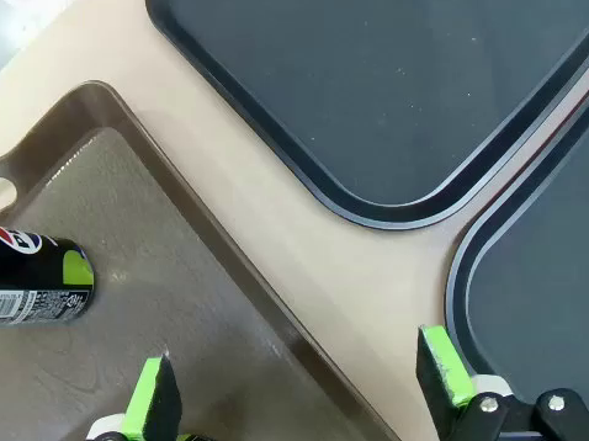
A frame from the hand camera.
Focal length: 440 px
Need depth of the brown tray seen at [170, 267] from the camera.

0.250 m.

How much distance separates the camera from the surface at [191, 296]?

0.247 m.

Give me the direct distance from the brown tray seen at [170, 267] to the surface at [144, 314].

0.033 m.

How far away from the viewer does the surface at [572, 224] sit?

0.230 m.

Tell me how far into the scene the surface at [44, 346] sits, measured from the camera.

0.254 m.

